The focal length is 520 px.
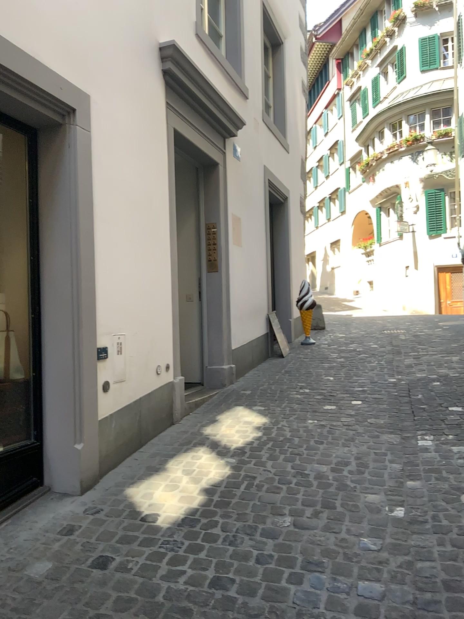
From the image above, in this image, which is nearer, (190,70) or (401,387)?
(190,70)

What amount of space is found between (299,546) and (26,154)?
2678 mm

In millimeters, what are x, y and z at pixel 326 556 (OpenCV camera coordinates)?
(391, 1041, 2164)

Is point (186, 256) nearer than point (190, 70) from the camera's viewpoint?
No

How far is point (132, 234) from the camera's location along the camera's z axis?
11.6ft

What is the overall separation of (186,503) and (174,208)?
2.50 meters

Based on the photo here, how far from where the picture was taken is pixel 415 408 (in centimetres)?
410

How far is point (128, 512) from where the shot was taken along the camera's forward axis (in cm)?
259

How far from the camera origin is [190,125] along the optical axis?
4.66 metres

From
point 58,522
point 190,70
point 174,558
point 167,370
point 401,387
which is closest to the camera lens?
point 174,558

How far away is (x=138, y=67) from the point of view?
12.1 ft

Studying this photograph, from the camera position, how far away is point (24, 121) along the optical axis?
9.86ft

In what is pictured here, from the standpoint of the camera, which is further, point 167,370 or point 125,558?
point 167,370

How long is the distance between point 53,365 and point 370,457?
6.44 ft

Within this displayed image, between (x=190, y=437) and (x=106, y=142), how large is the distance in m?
2.05

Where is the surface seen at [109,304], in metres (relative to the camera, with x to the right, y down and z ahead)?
(-0.77, -0.02, 3.21)

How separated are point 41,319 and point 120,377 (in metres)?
0.66

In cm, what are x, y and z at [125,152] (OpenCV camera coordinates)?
(-72, -105, 348)

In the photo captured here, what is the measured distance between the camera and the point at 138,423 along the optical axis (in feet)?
11.6

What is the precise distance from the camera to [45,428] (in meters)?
2.91

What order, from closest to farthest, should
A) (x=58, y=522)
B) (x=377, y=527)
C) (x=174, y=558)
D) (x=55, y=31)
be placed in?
(x=174, y=558)
(x=377, y=527)
(x=58, y=522)
(x=55, y=31)

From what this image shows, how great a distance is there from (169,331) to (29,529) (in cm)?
194

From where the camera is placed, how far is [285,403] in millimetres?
4445
